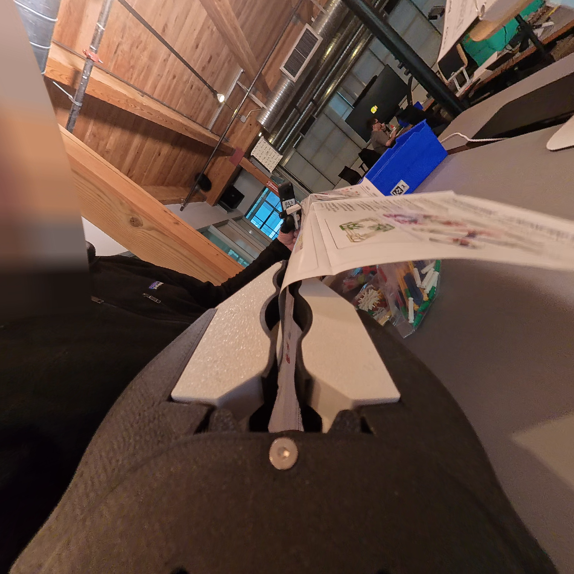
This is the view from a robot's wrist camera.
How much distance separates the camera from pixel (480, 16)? Roughly 27.3 centimeters.
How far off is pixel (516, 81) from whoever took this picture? That's 188.7 centimeters.
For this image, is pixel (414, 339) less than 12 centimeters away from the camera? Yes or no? no
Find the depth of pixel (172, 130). 359.6 centimeters, roughly.
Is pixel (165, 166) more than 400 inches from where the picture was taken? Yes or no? no
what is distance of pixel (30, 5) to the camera The depth is 102.0 centimeters.
